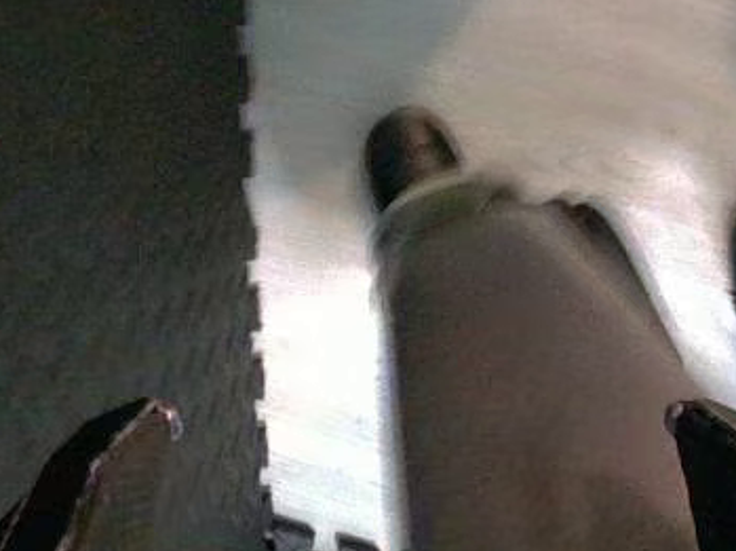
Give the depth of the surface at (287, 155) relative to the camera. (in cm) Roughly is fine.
Roughly 60 cm from the viewpoint.

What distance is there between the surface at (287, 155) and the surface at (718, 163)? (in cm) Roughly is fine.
My estimate is 29 cm.

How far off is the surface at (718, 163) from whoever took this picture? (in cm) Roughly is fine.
58 cm, roughly.

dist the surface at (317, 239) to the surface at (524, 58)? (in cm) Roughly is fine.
Approximately 19 cm.

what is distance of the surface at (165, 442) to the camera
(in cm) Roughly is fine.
The depth is 11 cm.

